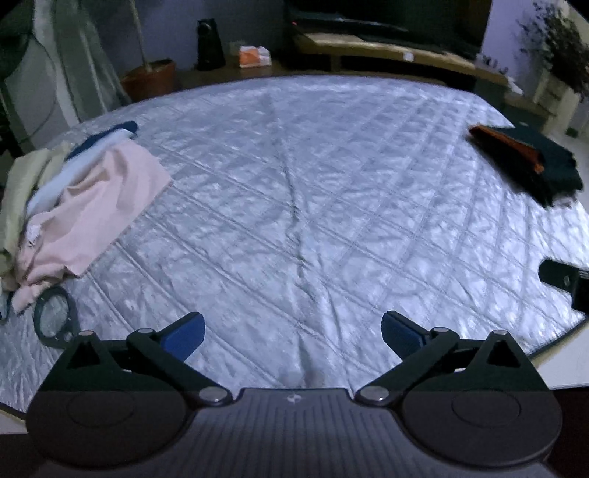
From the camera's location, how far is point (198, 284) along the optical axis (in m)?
0.244

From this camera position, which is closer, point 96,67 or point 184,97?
point 184,97

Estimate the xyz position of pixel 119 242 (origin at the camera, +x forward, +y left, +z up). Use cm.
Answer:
(27.0, 20.0, 0.7)

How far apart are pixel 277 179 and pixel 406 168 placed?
0.180 m

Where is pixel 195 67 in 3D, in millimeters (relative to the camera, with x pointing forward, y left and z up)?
(1037, 465, 867)

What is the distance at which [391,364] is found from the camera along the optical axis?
204mm

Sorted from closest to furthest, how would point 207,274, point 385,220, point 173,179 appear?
point 207,274 → point 385,220 → point 173,179

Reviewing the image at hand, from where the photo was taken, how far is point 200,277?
0.249 meters

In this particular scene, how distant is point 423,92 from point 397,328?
2.128 feet

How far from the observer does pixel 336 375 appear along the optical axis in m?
0.199

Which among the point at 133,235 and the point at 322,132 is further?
the point at 322,132

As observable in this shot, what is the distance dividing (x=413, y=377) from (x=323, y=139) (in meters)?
0.375

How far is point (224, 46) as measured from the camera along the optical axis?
3.520ft

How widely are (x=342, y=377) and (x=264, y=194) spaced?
0.213 metres

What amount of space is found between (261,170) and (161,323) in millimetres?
220

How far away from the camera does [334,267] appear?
0.845ft

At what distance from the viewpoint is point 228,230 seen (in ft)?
0.923

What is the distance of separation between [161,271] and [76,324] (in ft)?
0.378

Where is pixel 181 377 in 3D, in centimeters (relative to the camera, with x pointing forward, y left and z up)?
(6.8, 3.2, -3.7)

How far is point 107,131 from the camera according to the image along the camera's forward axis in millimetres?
377

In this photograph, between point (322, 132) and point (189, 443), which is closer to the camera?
point (189, 443)

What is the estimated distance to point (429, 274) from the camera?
0.253 meters

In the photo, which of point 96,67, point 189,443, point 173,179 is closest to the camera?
point 189,443
